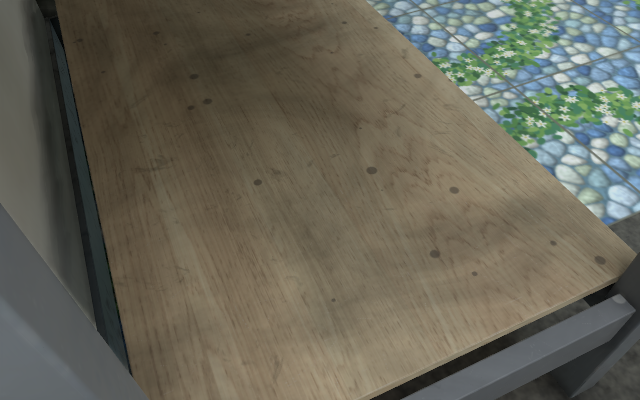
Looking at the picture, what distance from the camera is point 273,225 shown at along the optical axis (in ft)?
1.98

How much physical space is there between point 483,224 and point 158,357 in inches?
15.15

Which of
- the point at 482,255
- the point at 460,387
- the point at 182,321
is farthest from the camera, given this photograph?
the point at 482,255

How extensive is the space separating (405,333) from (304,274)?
0.12m

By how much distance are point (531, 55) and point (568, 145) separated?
1.077ft

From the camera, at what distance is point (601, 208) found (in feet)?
3.03

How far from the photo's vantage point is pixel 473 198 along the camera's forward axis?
62.3 centimetres

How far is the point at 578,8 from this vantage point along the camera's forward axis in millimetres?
1398

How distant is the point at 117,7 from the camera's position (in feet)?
3.17

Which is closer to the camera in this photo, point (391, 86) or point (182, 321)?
point (182, 321)

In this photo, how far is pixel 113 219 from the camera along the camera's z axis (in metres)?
0.61

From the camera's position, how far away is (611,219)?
2.976ft

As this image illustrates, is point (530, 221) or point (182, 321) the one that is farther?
point (530, 221)

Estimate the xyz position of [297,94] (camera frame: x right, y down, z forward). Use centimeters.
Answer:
(-3.4, -16.0, 77.1)

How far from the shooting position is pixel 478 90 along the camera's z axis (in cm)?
116.6

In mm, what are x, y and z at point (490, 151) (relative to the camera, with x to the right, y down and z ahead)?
(227, -65, 677)

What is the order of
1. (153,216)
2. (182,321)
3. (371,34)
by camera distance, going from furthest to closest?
(371,34) > (153,216) > (182,321)

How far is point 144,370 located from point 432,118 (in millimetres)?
493

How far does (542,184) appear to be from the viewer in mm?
635

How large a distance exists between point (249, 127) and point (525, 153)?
378 millimetres

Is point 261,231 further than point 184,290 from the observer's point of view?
Yes

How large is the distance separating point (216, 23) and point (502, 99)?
0.65 metres

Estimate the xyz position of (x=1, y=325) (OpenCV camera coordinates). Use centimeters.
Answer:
(-9.1, 3.6, 14.5)
